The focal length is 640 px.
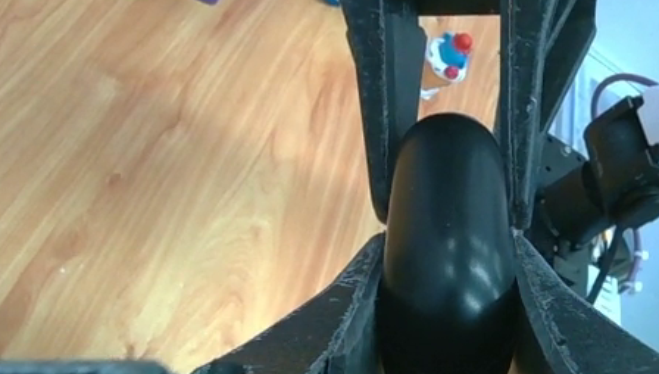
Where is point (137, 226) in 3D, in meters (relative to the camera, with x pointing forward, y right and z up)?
(0.406, -0.111, -0.023)

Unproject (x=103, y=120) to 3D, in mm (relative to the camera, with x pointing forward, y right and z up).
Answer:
(431, -138, 42)

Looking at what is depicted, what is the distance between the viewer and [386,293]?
110mm

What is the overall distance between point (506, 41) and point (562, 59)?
0.161 feet

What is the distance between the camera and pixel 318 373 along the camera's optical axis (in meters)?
0.07

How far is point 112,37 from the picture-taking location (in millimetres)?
463

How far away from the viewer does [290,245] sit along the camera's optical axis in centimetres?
44.5

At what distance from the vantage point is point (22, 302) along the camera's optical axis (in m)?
0.36

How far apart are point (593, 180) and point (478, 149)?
1.433 ft

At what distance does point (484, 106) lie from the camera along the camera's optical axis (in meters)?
0.62

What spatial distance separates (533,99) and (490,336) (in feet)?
0.18

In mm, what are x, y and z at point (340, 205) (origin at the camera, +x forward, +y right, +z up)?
(479, 10, -13)

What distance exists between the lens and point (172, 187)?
1.404 feet

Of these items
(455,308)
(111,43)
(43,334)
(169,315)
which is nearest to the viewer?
(455,308)

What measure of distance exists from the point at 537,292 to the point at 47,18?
426mm

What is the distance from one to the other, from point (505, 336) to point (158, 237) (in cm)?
32.9

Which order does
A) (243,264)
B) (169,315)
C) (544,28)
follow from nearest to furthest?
(544,28) → (169,315) → (243,264)

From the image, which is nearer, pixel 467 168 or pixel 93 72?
pixel 467 168

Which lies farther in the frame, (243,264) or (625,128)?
(625,128)

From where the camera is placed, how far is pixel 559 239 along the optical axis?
55.2cm

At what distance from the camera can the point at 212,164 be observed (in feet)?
1.47

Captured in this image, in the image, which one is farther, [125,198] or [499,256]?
[125,198]

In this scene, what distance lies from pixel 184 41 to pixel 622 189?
349 mm
